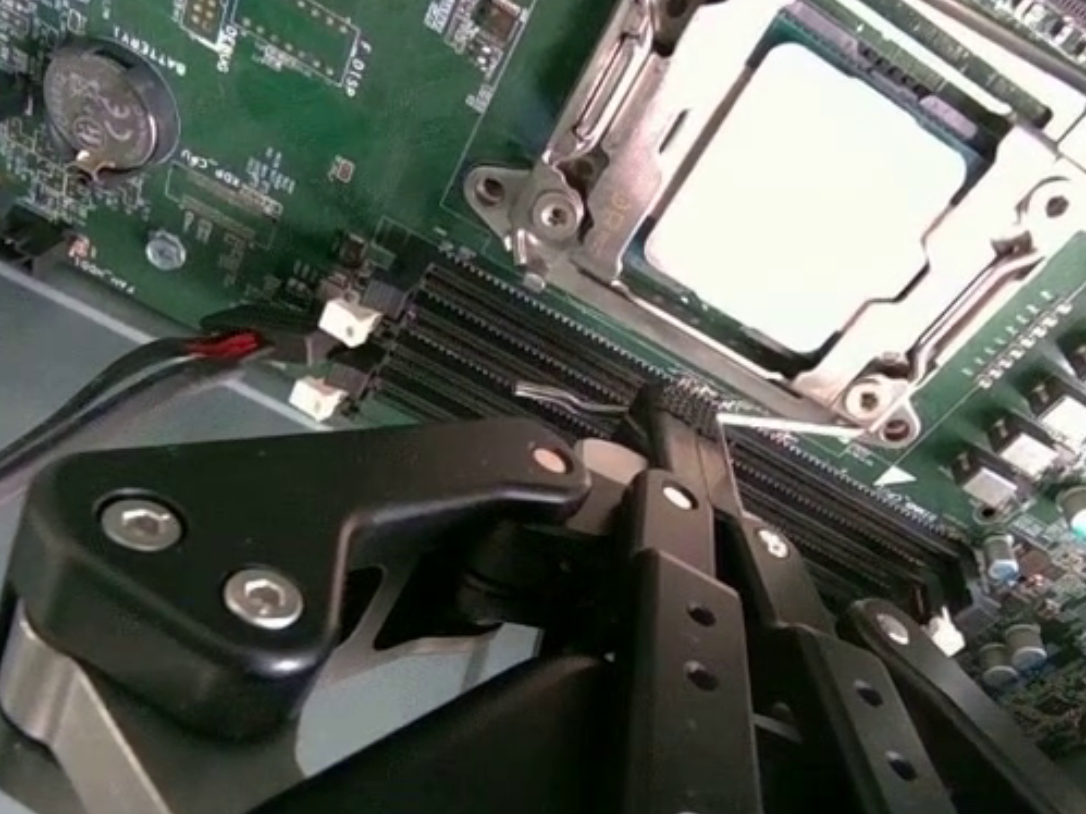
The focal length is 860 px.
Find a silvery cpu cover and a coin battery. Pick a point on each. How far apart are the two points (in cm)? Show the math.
Silvery cpu cover: pixel (608, 129), depth ≈ 14.1 cm
Coin battery: pixel (105, 107), depth ≈ 15.0 cm
Difference in the image plane ≈ 8.9 cm
Depth difference = 15.0 - 14.1 = 0.9 cm
Straight-line distance = sqrt(difference in the image plane^2 + depth difference^2) = sqrt(8.9^2 + 0.9^2) = 8.9 cm
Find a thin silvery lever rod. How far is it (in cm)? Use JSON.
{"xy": [791, 423], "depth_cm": 17.9}
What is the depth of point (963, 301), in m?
0.153
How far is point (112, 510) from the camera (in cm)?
7.4
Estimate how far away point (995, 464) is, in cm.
17.6
